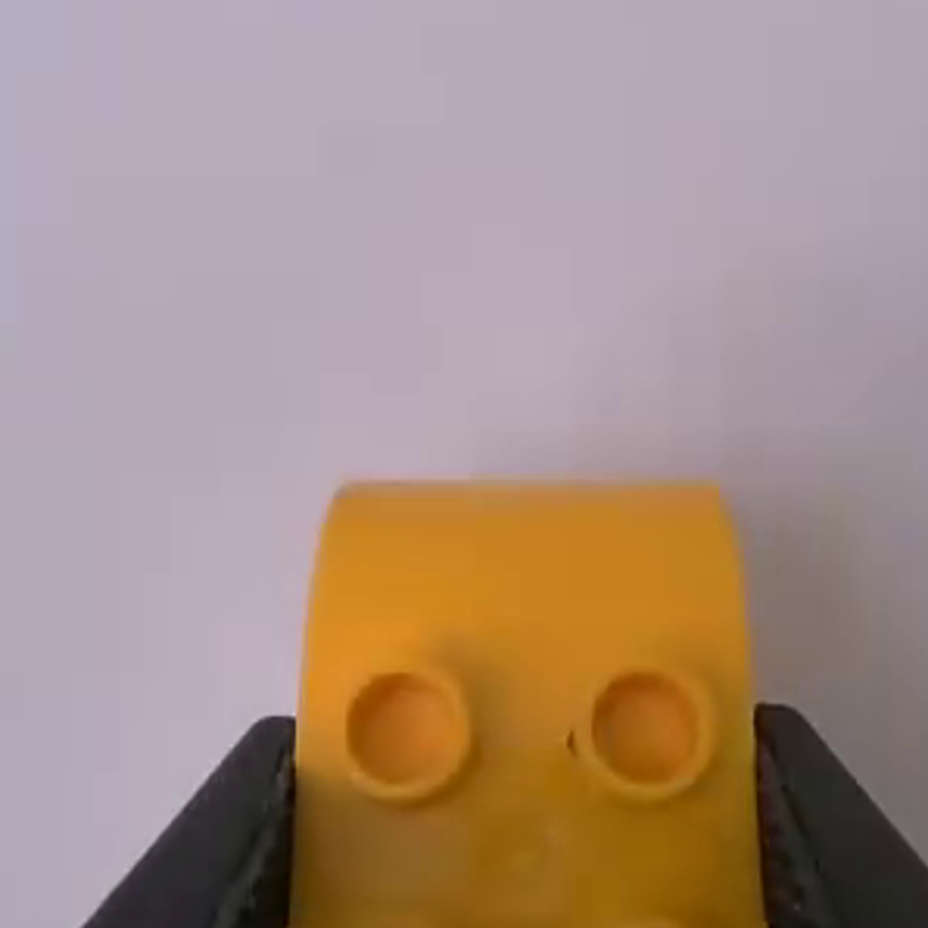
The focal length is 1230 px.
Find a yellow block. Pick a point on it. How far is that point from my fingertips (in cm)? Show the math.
Where the fingertips would meet: pixel (532, 785), depth ≈ 9.5 cm
Yellow block: pixel (524, 870), depth ≈ 7.9 cm
Forward = object depth − fingertip depth = 7.9 − 9.5 = -1.6 cm
Right of the fingertips ≈ -0.1 cm
Down from the fingertips ≈ 0.0 cm
Total distance = √(forward² + right² + down²) = √((-1.6)² + (-0.1)² + 0.0²) = 1.6 cm
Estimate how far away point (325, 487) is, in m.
0.141
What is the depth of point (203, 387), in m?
0.148
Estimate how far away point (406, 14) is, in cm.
15.7
